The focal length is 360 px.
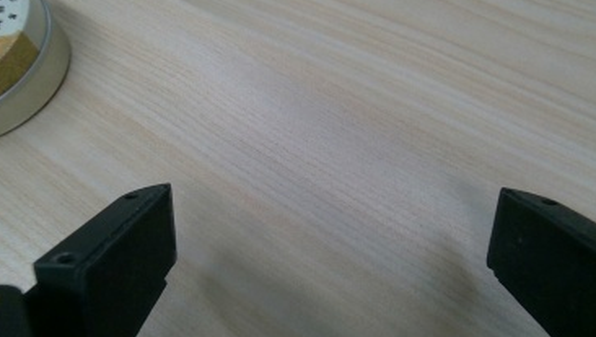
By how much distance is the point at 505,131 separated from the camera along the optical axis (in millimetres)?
124

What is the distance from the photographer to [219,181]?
118 millimetres

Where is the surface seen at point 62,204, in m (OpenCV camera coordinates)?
(-0.078, 0.012, 0.115)

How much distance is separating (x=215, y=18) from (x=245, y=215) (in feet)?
0.283

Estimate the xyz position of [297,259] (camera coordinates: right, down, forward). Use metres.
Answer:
(0.000, 0.028, 0.107)

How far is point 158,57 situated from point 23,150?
58 millimetres

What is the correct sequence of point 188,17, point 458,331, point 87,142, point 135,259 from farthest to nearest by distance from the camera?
point 188,17
point 87,142
point 458,331
point 135,259

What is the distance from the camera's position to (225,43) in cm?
14.2

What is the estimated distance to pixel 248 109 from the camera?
12.9 centimetres

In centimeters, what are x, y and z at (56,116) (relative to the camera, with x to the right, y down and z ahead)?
(-8.9, -1.9, 12.9)

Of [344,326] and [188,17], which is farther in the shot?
[188,17]

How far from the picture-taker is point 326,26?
144mm

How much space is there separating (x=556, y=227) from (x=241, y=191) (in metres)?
0.084

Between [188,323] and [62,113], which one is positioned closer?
[188,323]

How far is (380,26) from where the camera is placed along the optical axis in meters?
0.144

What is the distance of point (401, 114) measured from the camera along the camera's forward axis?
12.7 centimetres

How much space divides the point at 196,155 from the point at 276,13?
7.0 centimetres

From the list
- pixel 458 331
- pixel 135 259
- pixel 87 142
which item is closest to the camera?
pixel 135 259

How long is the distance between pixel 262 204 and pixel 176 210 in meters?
0.028

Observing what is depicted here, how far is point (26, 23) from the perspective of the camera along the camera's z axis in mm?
116

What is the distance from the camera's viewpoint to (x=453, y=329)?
99 mm

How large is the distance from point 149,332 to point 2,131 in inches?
3.50
